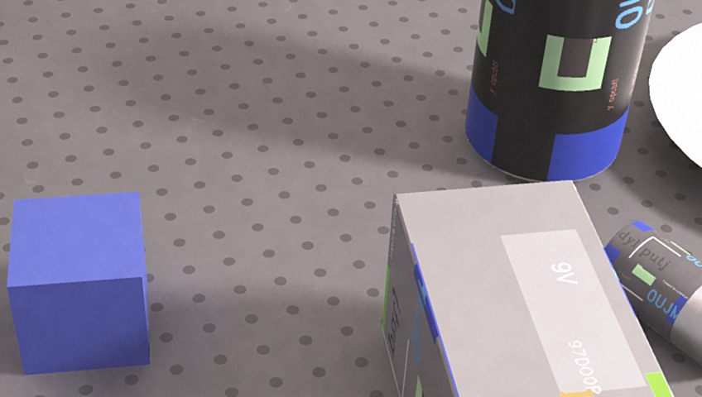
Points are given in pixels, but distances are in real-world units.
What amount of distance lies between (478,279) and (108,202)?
15.2 cm

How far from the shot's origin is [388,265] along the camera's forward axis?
0.466 meters

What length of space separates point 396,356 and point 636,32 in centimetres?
17.7

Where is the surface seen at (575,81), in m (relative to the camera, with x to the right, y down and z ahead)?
(0.096, -0.050, 0.526)

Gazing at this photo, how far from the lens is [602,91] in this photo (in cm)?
53.4

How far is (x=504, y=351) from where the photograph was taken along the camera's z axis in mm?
389

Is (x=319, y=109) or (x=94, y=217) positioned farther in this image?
(x=319, y=109)

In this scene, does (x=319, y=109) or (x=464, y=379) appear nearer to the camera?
(x=464, y=379)

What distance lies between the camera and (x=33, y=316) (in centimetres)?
45.0

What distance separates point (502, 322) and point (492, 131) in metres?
0.178

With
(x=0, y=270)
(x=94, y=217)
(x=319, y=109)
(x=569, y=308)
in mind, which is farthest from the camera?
(x=319, y=109)

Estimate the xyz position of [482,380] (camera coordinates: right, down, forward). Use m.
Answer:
(0.041, 0.056, 0.380)

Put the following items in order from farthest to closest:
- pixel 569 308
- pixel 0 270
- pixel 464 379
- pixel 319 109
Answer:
1. pixel 319 109
2. pixel 0 270
3. pixel 569 308
4. pixel 464 379

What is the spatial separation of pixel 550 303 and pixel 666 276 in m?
0.096

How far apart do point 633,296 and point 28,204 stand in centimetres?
24.0

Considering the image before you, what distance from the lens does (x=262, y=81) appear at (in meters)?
0.621

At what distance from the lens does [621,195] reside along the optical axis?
56.6cm

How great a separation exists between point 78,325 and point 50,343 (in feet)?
0.046

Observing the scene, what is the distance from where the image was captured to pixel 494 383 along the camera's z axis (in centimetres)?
37.9

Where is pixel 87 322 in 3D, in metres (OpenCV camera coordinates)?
(-0.098, 0.046, 0.457)

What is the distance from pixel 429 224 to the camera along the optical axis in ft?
1.420

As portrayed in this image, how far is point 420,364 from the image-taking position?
42.2cm

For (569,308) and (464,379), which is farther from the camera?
(569,308)
